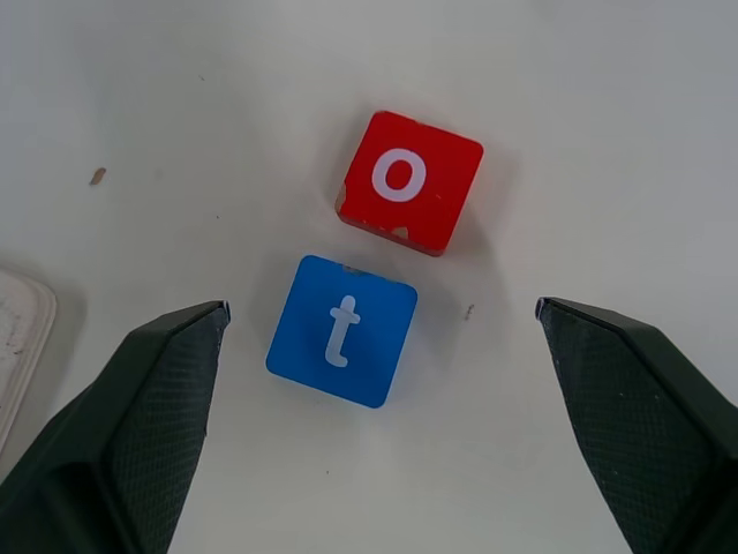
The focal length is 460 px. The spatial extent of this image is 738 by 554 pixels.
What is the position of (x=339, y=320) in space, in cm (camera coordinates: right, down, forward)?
(-0.6, 1.1, 12.0)

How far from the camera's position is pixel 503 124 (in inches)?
5.65

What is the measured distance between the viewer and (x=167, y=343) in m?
0.074

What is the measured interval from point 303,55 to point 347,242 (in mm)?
70

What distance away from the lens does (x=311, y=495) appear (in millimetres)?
135

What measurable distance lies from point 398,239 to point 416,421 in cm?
5.3

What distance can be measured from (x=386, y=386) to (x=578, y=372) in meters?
0.049

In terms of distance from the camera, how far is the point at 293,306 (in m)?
0.122

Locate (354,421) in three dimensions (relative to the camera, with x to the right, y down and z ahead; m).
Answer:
(-0.002, 0.043, 0.136)

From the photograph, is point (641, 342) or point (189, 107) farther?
point (189, 107)

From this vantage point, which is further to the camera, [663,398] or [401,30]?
[401,30]

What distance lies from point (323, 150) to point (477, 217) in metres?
0.055

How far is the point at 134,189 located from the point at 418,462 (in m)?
0.127

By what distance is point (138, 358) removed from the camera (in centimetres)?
7.0

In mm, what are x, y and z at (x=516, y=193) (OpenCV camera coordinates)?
(47, -26, 139)

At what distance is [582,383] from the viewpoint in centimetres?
8.4

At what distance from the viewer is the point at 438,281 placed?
0.137 meters

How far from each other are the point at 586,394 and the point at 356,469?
7.6cm

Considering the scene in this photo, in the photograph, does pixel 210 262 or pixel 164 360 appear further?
pixel 210 262

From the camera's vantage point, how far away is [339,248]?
14.3 centimetres

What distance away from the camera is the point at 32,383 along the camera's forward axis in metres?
0.143
